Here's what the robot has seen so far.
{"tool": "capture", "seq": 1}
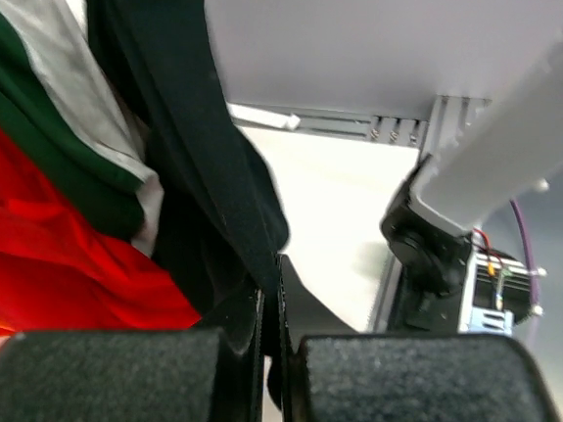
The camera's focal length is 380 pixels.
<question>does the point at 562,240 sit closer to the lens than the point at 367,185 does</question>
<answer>Yes.</answer>
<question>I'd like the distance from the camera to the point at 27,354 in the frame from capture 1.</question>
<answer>1.3 inches.</answer>
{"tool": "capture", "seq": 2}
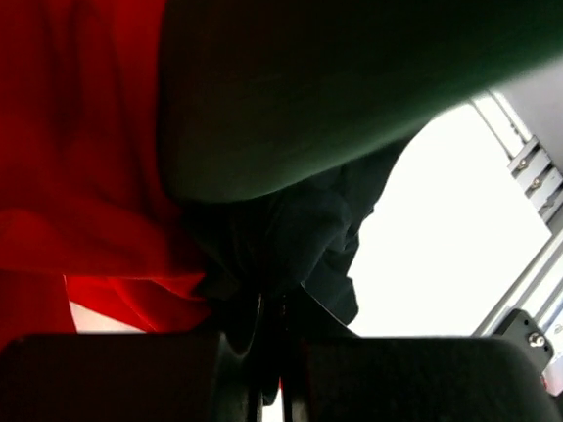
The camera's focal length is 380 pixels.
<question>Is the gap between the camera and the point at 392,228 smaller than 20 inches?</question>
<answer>Yes.</answer>
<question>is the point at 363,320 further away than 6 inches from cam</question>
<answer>Yes.</answer>
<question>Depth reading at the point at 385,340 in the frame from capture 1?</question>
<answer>1.3 inches.</answer>
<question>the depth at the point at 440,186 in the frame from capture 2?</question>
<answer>15.6 inches.</answer>
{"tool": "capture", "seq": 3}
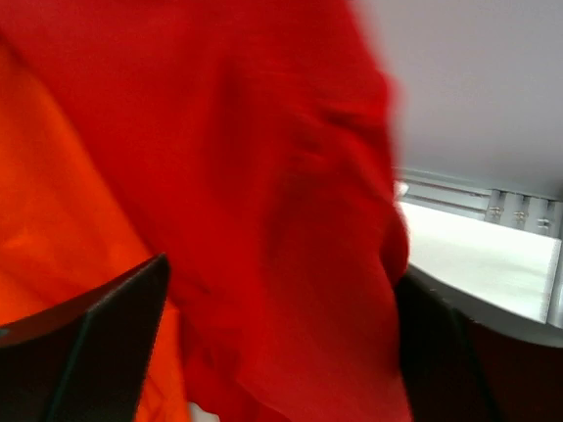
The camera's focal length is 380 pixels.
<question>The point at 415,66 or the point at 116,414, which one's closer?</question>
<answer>The point at 116,414.</answer>
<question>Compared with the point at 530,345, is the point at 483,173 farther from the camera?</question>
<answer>Yes.</answer>
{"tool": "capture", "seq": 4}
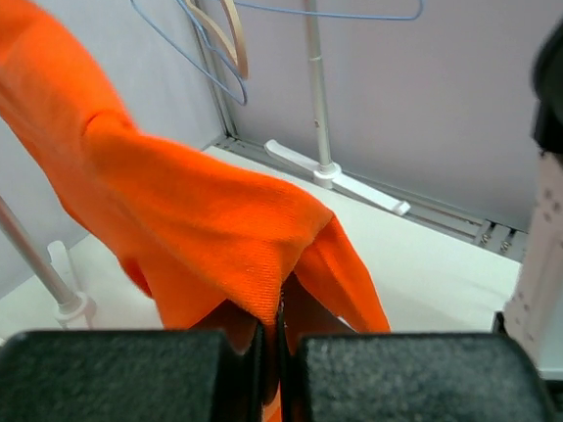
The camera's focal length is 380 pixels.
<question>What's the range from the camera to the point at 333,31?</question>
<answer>25.4 inches.</answer>
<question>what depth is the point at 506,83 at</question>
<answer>20.6 inches.</answer>
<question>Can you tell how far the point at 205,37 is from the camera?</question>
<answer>32.6 inches.</answer>
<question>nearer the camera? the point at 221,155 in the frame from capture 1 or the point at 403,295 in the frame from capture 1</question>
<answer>The point at 221,155 in the frame from capture 1.</answer>
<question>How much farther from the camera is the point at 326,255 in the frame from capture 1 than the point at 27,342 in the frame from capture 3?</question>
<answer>16.5 inches.</answer>
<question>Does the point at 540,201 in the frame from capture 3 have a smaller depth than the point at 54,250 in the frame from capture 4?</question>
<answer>Yes.</answer>
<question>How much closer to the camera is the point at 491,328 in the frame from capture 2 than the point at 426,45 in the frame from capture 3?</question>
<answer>3.5 inches.</answer>
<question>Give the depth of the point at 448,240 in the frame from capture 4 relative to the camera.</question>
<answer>23.7 inches.</answer>
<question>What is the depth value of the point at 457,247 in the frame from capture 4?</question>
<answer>23.2 inches.</answer>
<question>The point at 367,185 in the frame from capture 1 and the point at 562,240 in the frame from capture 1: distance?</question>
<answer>9.3 inches.</answer>
